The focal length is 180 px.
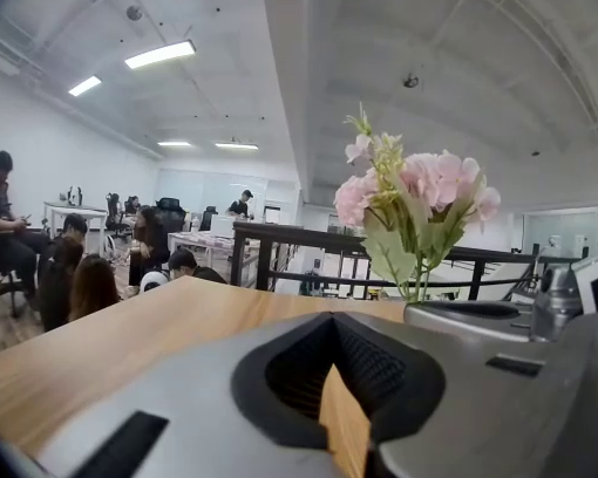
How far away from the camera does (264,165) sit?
198.88 inches

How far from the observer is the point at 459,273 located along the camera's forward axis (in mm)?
4362

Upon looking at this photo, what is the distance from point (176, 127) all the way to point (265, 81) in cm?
372.5

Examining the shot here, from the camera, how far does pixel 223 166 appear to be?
507.9 cm

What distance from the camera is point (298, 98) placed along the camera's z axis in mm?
1337

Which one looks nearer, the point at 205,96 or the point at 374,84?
the point at 374,84

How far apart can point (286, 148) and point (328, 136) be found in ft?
4.502

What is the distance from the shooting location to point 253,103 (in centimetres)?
332.9

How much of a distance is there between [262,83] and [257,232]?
11.429ft

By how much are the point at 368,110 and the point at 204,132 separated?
4.886 metres

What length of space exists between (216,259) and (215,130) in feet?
14.572

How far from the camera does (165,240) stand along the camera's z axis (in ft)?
5.919

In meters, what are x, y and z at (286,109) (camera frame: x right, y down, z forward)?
(-0.155, -1.292, 1.519)

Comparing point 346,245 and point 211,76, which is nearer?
point 346,245

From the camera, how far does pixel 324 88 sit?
7.994 feet

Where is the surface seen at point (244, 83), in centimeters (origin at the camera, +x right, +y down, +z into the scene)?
(-116.5, -299.2, 270.5)

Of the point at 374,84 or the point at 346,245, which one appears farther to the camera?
the point at 374,84

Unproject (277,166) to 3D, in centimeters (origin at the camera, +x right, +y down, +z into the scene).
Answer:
(-68.0, -214.3, 503.9)

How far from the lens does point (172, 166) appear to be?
5089 millimetres

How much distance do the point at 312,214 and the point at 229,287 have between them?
5.041m

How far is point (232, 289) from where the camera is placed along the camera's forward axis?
0.678 m

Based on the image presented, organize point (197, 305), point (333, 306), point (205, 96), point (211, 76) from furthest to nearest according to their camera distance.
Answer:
point (205, 96) > point (211, 76) > point (333, 306) > point (197, 305)

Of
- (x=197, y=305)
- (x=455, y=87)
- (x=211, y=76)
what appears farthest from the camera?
(x=211, y=76)
